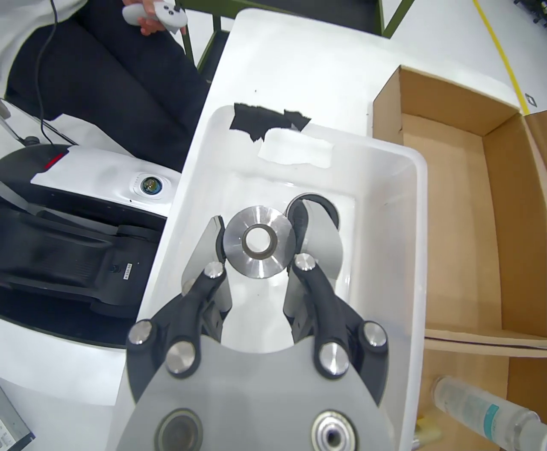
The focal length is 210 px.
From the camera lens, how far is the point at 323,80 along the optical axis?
32.3 centimetres

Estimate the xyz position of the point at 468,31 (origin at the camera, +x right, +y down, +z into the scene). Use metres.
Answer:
(1.610, -1.463, 1.383)

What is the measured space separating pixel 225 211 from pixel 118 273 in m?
0.45

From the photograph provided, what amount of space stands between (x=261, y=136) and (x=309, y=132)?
46mm

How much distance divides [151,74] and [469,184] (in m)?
0.66

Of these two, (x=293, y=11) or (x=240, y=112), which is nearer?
(x=240, y=112)

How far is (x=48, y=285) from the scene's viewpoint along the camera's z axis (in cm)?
44.6

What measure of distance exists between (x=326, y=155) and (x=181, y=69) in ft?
1.58

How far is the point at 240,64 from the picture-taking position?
32.0cm

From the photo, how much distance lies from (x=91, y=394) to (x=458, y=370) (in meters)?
0.64

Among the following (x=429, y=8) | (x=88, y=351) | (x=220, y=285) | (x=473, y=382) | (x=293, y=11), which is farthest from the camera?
(x=429, y=8)

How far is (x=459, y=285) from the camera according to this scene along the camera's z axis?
243mm

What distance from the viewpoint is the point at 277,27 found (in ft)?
1.15

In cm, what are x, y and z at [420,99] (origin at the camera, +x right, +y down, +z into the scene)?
(22.5, -17.0, 28.2)

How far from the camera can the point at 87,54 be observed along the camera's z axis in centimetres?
38.3

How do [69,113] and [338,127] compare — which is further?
[69,113]

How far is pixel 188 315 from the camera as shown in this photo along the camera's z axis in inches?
2.68

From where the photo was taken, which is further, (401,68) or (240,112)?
(401,68)

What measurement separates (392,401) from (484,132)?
16.32 inches

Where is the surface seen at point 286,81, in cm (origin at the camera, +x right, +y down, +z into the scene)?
(3.1, -21.2, 31.7)

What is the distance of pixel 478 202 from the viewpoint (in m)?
0.28

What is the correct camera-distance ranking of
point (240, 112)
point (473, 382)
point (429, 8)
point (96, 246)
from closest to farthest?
point (240, 112), point (473, 382), point (96, 246), point (429, 8)

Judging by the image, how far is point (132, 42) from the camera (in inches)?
16.43
